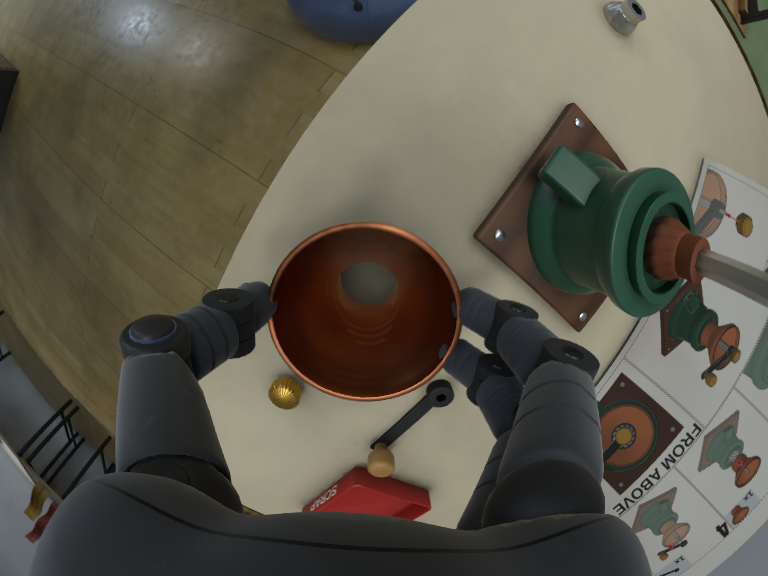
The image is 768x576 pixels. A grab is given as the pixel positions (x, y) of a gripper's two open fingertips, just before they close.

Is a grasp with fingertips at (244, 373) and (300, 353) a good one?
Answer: No

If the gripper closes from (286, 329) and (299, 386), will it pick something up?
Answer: No

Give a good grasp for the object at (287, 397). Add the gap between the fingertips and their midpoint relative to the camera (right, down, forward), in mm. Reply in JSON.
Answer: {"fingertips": [[262, 376], [313, 399]], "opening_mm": 50, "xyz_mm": [-86, 89, 244]}

